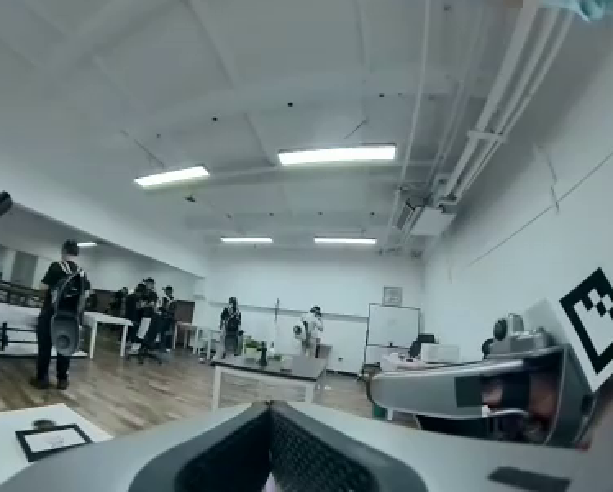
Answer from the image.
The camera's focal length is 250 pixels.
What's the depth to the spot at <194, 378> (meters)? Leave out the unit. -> 3.3
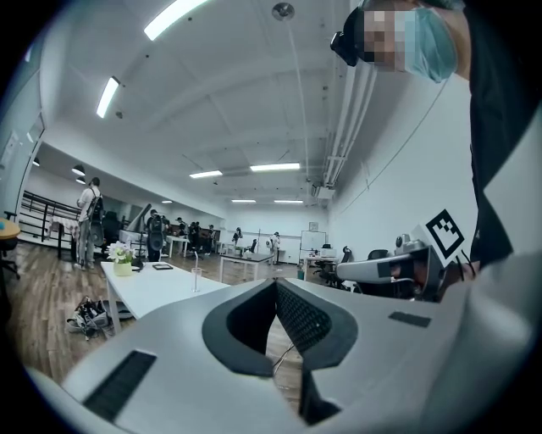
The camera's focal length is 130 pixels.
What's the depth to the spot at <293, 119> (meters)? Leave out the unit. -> 2.4
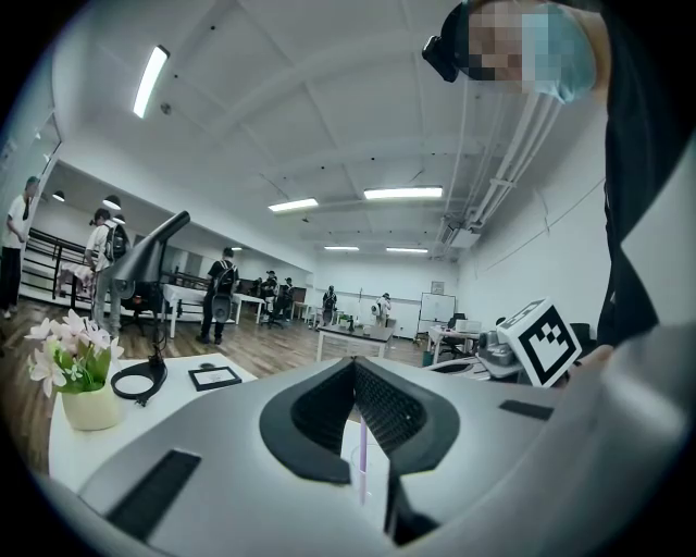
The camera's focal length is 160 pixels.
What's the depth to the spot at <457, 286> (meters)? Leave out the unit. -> 4.9
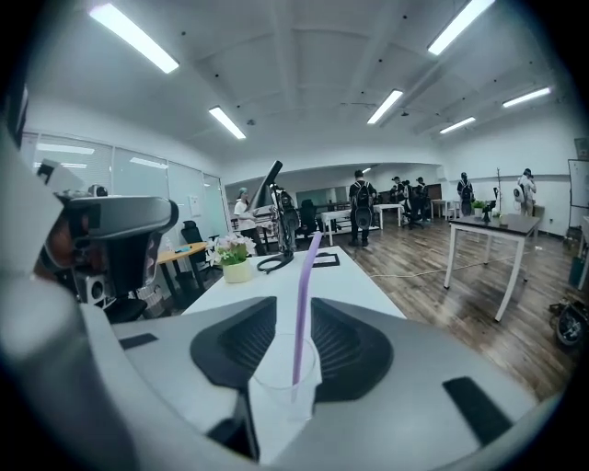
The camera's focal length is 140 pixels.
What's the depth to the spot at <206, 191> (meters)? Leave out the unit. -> 3.2
